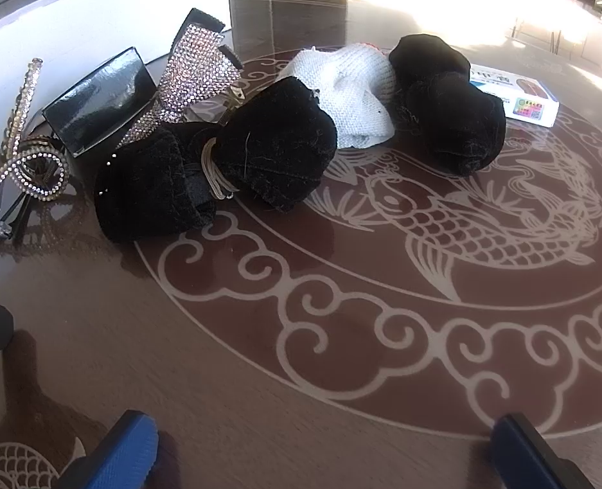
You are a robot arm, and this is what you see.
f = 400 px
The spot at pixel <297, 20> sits 42.9 centimetres from the camera.
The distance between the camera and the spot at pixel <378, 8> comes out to 48.8 centimetres.
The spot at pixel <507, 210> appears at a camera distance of 18.1 centimetres.
